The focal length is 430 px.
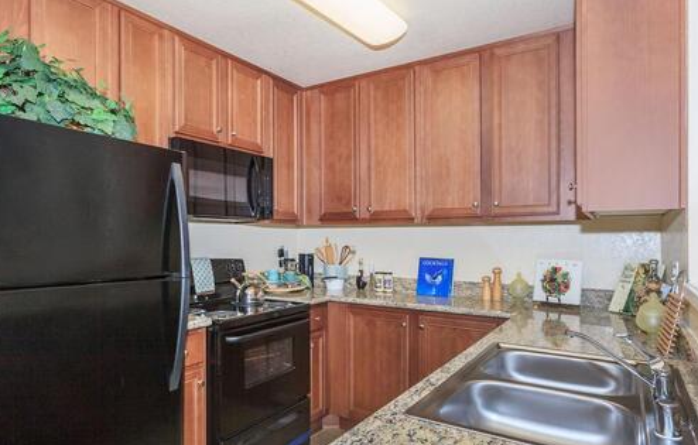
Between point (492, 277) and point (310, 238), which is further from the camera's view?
point (310, 238)

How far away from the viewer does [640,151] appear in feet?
4.59

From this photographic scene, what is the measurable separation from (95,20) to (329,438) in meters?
2.61

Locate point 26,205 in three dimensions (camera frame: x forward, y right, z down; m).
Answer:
(1.12, -0.86, -0.04)

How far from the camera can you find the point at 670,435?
0.88 metres

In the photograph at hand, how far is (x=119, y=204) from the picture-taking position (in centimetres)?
135

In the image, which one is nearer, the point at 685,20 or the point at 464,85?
the point at 685,20

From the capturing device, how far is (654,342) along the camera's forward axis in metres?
1.64

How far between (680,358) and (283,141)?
247 cm

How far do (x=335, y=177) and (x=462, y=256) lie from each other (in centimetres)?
105

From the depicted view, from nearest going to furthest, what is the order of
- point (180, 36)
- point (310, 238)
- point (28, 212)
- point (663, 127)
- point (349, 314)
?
point (28, 212), point (663, 127), point (180, 36), point (349, 314), point (310, 238)

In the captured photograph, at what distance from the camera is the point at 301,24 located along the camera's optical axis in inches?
90.2

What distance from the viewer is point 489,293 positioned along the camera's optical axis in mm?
2736

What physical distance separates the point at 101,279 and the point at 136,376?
348mm

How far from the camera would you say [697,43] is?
1.41 meters

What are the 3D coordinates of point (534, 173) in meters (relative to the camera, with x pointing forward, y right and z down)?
(2.46, 1.04, -0.27)

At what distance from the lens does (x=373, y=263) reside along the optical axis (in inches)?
130

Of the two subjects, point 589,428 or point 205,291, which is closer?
point 589,428

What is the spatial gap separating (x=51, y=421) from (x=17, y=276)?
0.42 m

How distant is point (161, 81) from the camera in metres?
2.24

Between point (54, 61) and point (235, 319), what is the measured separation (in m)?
1.28

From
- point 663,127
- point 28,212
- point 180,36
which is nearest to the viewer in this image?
point 28,212

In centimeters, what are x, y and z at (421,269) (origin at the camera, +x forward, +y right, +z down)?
(303, 51, 33)
